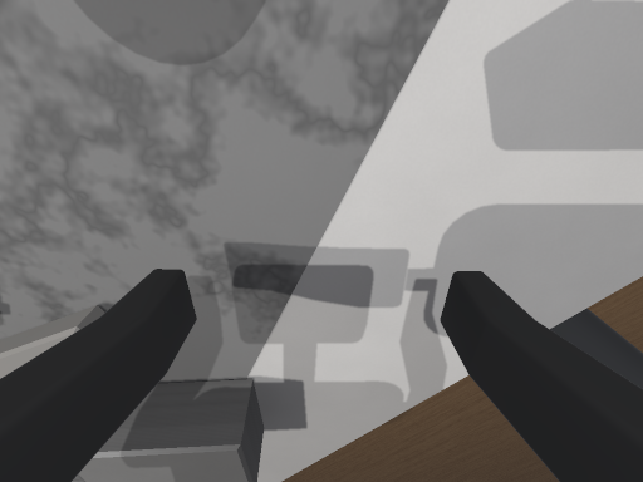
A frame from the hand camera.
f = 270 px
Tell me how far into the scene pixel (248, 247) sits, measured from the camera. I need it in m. Close to 0.096m.
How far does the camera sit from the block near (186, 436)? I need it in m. Around 0.110m.
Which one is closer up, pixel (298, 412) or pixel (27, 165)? I'd say pixel (27, 165).
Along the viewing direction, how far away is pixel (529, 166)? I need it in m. I'd estimate 0.086m.
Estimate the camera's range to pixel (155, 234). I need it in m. Somewhere near 0.092m.
